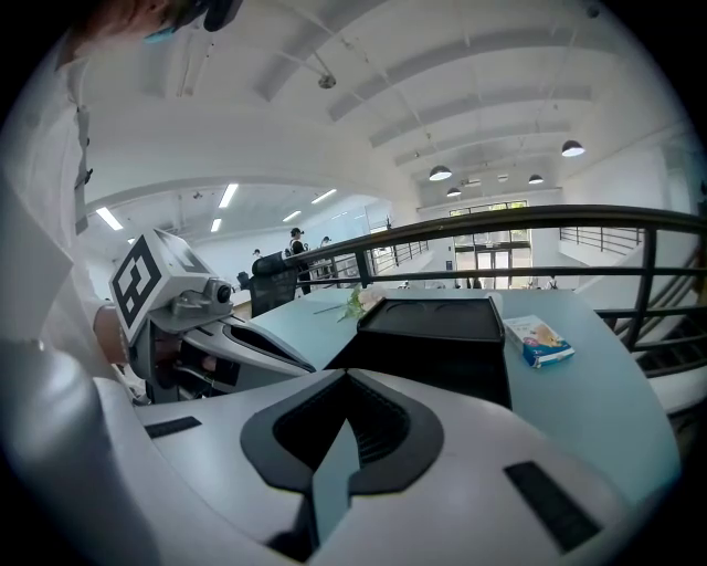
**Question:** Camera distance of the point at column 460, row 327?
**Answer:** I'd estimate 23.5 centimetres.

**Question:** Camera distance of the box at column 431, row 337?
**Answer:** I'd estimate 23.5 centimetres.

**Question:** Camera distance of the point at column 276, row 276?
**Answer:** I'd estimate 125.8 centimetres.

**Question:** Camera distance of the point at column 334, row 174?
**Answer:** I'd estimate 299.3 centimetres.

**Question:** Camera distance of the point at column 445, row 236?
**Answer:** I'd estimate 61.1 centimetres.

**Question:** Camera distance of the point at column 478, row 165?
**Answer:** I'd estimate 323.7 centimetres.

